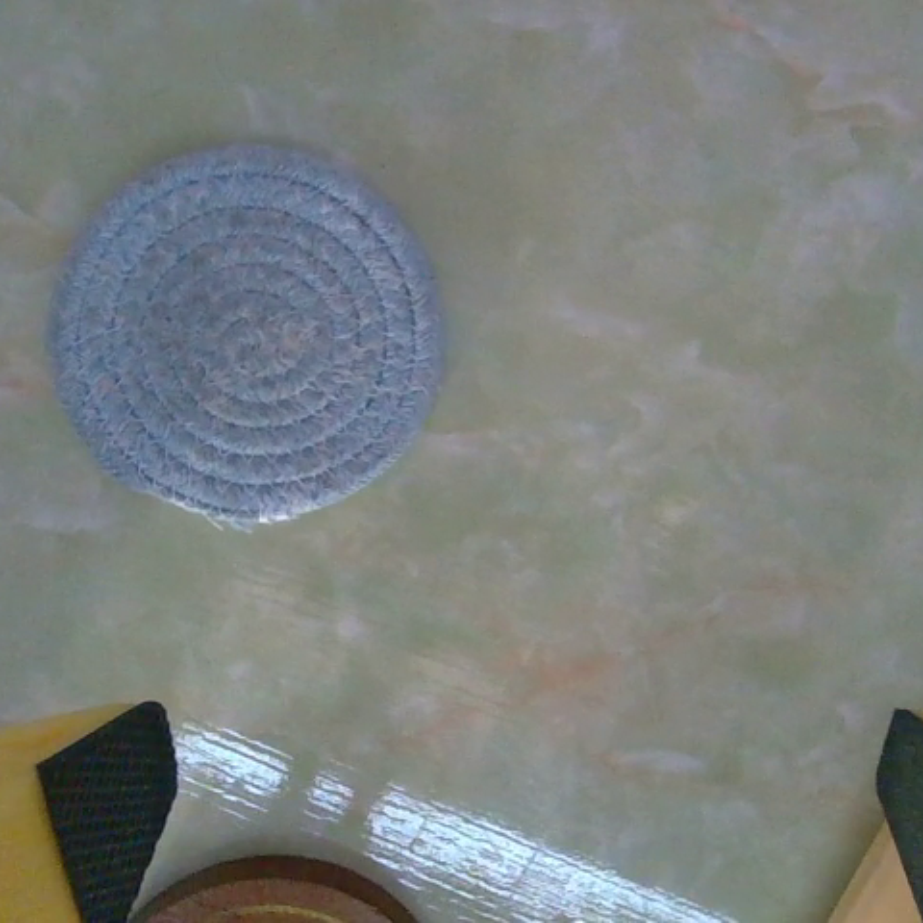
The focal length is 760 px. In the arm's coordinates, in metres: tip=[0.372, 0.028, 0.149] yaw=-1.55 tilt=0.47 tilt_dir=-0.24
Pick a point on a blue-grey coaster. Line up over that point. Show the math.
Blue-grey coaster: at (247, 325)
Where the gripper would land: (467, 534)
Error right in the picture ≈ -0.064 m
Error up in the picture ≈ 0.062 m
Picture right, in the arm's axes = (cos(yaw), sin(yaw)) = (cos(-1.55), sin(-1.55)) = (0.021, -1.000)
Picture up, in the arm's axes = (-sin(yaw), cos(yaw)) = (1.000, 0.021)
Move = error right × picture right + error up × picture up = -0.064 × (0.021, -1.000) + 0.062 × (1.000, 0.021) = (0.061, 0.065) m
Target = tip + move = (0.372, 0.028) + (0.061, 0.065) = (0.433, 0.093) m
Length of the move = √(0.061² + 0.065²) = 0.089 m
Lined up before moving (within 0.02 m)? 0.089 ≥ 0.02, so no
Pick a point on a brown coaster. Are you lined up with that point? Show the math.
Brown coaster: at (264, 889)
Where the gripper would land: (467, 534)
Error right in the picture ≈ -0.060 m
Error up in the picture ≈ -0.104 m
Picture right, in the arm's axes = (cos(yaw), sin(yaw)) = (cos(-1.55), sin(-1.55)) = (0.021, -1.000)
Picture up, in the arm's axes = (-sin(yaw), cos(yaw)) = (1.000, 0.021)
Move = error right × picture right + error up × picture up = -0.060 × (0.021, -1.000) + (-0.104) × (1.000, 0.021) = (-0.105, 0.058) m
Target = tip + move = (0.372, 0.028) + (-0.105, 0.058) = (0.267, 0.086) m
Length of the move = √((-0.105)² + 0.058²) = 0.120 m
Lined up (within 0.02 m)? 0.120 ≥ 0.02, so no
